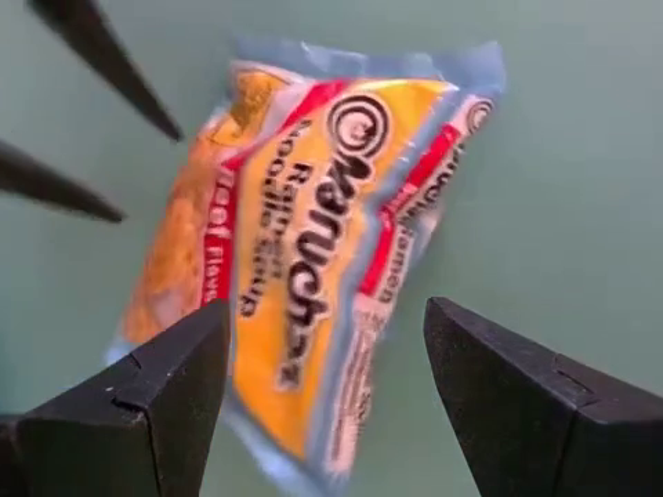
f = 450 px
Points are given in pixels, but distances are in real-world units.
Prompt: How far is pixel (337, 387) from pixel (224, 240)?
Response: 0.062 m

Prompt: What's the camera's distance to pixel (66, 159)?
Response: 0.241 m

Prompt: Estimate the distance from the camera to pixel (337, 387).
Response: 0.142 m

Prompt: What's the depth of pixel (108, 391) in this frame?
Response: 0.060 m

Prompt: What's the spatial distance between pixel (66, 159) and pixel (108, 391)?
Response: 0.226 m

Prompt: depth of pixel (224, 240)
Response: 0.156 m

